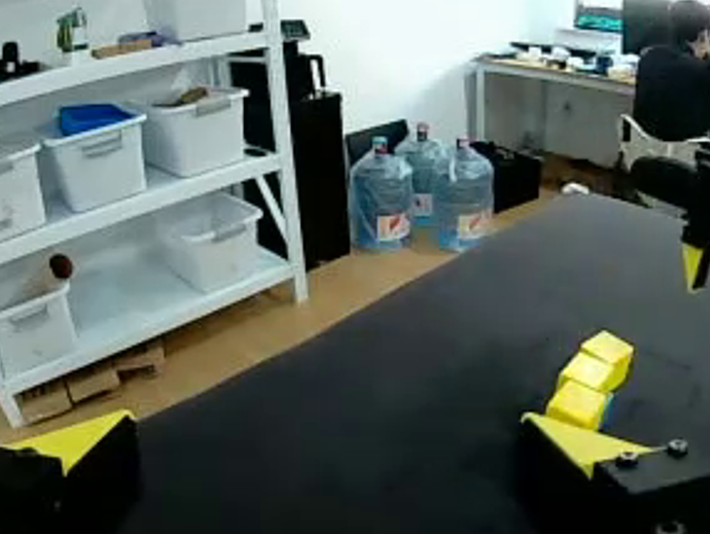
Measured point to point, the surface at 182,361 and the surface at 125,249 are 0.51 metres apart.
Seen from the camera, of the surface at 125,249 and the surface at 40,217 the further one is the surface at 125,249.
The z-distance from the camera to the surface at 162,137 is 1.45 metres.
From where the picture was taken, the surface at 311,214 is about 1.97 metres away.
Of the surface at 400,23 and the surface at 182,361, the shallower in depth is the surface at 182,361.
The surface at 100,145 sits 1.25 metres from the camera.
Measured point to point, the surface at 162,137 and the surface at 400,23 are 1.38 metres apart.
